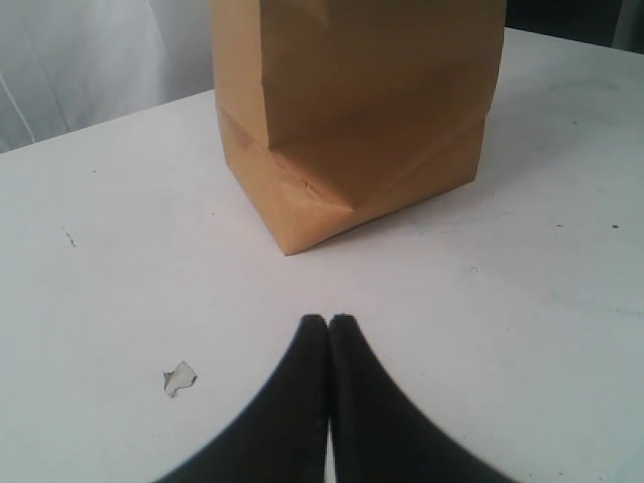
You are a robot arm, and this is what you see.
hey which is further back, point <638, 391> or point <42, 332> Point <42, 332>.
Estimate the camera's range to point <28, 264>. Give it in millimeters. Approximately 446mm.
depth check: point <597, 106> beyond point <444, 298>? (yes/no) Yes.
Give me the range from the camera to point <111, 295>. Give it in millimeters. Approximately 400mm.
